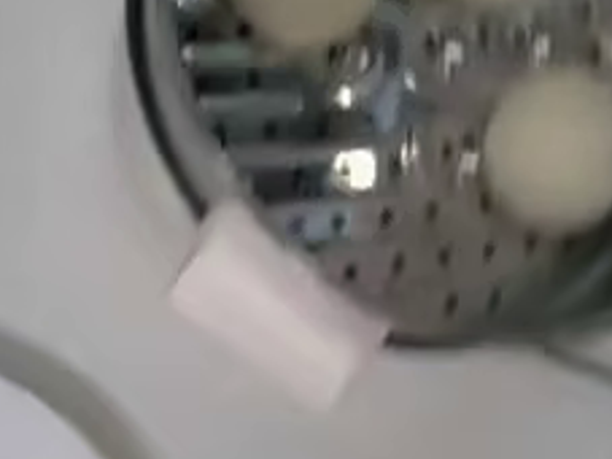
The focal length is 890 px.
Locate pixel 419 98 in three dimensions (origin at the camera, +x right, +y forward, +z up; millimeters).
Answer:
(54, 434, 62)

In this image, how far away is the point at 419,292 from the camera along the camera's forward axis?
0.422 m

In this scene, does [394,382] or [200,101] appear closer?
[200,101]

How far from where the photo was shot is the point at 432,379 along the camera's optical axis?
575 millimetres

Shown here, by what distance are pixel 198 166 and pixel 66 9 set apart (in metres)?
0.228

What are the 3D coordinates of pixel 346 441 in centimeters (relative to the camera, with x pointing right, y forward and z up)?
(2.5, 55.2, -13.5)

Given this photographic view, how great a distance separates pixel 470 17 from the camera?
448mm

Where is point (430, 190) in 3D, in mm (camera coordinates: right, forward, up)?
(59, 430, 18)

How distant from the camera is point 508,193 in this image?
0.426m

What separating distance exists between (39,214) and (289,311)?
226 mm

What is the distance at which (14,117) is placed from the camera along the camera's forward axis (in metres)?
0.514

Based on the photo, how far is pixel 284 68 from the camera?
414 millimetres

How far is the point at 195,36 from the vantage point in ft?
1.318

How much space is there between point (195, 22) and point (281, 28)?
4.0 cm

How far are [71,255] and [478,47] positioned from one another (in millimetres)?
254

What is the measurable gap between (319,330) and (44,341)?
0.221 metres

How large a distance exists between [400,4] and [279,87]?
0.251 feet

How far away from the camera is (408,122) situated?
43.1 cm

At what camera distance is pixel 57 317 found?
0.507 m
